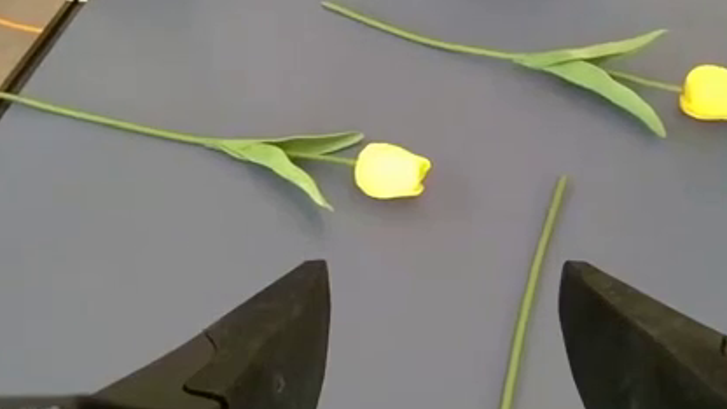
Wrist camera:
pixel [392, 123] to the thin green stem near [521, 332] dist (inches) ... 6.6
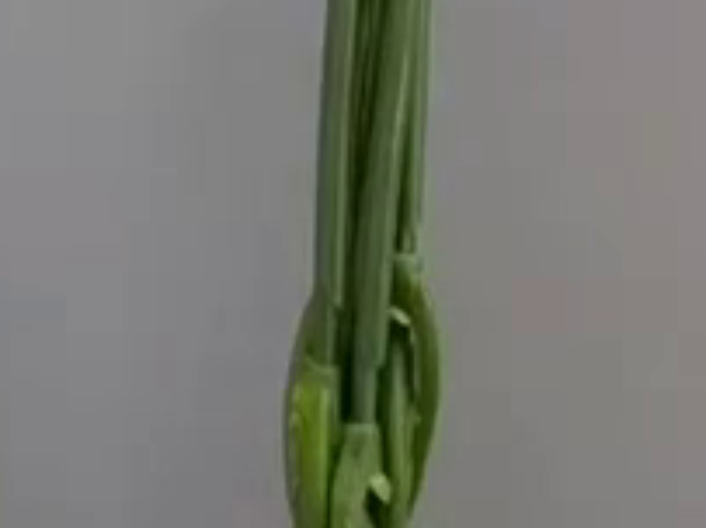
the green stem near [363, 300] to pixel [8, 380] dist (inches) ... 2.4
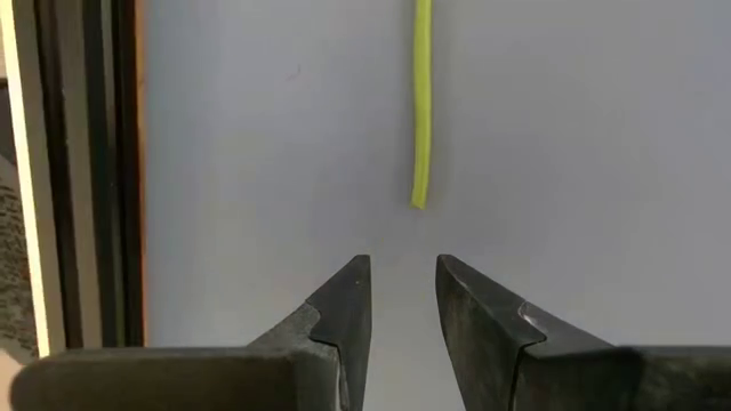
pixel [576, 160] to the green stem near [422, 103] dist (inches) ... 1.8
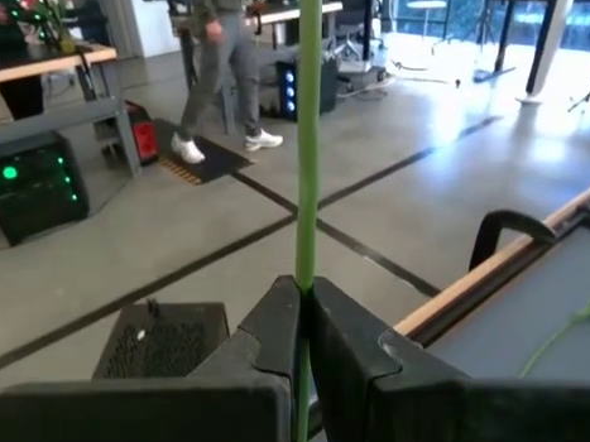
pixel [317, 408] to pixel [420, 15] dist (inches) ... 206.7
